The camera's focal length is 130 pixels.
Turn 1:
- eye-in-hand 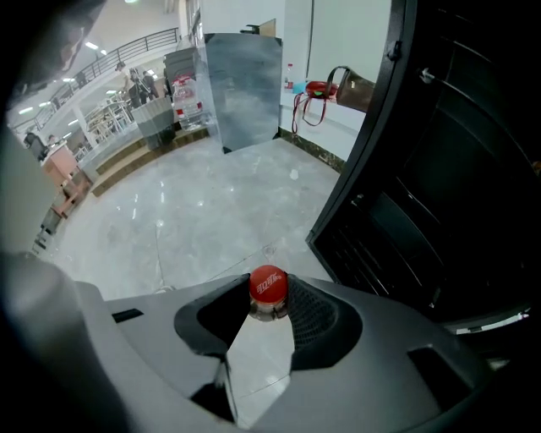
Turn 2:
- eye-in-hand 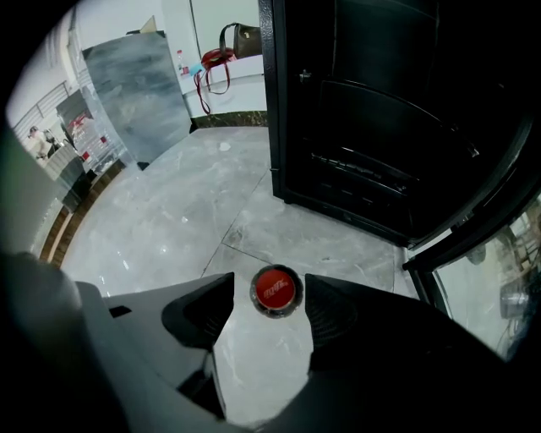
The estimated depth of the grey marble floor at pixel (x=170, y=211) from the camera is three hundred forty-eight millimetres.
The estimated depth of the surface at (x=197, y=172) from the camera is four hundred forty-eight millimetres.
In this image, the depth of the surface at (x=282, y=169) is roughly two hundred forty millimetres.
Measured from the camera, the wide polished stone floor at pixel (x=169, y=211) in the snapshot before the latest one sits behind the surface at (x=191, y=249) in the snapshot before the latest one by one hundred ten millimetres.
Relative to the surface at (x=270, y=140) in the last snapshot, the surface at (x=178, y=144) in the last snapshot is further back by four hundred seventy-five millimetres.
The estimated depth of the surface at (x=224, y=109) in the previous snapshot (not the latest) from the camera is six hundred fifty-seven millimetres.
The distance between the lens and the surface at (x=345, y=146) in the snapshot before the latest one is six hundred thirty-five millimetres.
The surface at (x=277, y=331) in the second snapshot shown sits one hundred sixty-nine millimetres from the camera.
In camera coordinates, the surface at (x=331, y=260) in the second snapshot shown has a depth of two hundred thirty-one millimetres.
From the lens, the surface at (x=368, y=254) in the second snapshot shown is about two hundred twenty-six millimetres away.
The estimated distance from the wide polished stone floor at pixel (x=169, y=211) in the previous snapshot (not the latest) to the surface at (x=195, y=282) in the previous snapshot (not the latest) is four hundred ten millimetres.
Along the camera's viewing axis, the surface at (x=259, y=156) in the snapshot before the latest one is eight hundred fifty-eight millimetres out.
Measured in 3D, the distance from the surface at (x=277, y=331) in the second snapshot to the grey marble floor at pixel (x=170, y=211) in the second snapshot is four hundred thirty-two millimetres.
